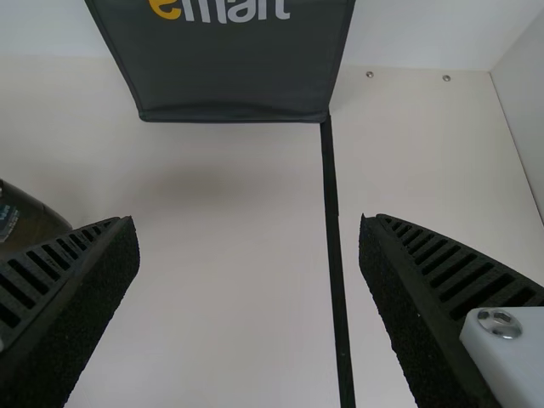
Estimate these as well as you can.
How far is the spot at (314, 353) from me, looking through this camera?
394 millimetres

what depth is the spot at (371, 69) at
594 millimetres

Can you tell me whether the spot at (129, 252) or the spot at (469, 104) is closer to the camera?
the spot at (129, 252)

Is distance camera to the spot at (408, 246) smaller than 200 millimetres? Yes or no?
yes

